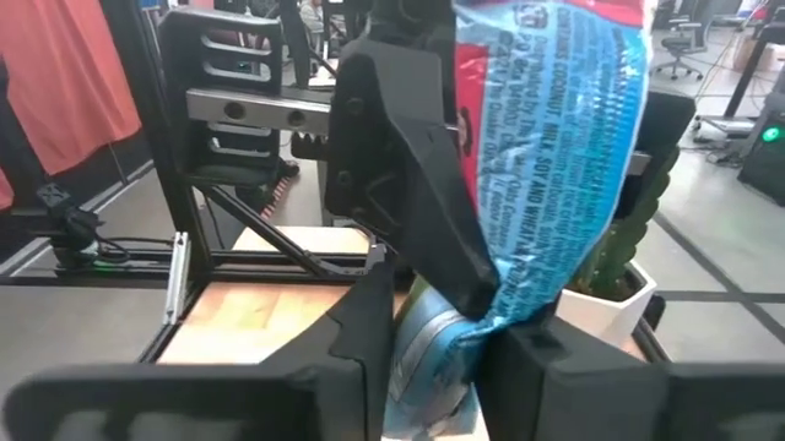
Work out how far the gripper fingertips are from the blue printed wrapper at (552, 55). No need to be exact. around 6 cm
